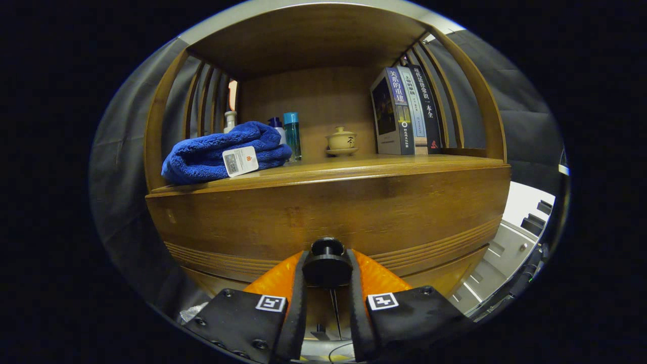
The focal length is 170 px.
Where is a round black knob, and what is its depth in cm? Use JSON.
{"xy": [327, 263], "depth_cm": 10.5}
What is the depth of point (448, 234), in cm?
14.7
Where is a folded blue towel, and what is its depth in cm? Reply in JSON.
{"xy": [218, 149], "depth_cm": 16.0}
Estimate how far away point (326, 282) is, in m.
0.103
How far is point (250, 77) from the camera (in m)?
0.421
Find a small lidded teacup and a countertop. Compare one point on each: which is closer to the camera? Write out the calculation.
Small lidded teacup: at (341, 140), depth ~ 40.2 cm
Countertop: at (354, 167), depth ~ 15.0 cm
Depths: 15.0 < 40.2
Answer: countertop
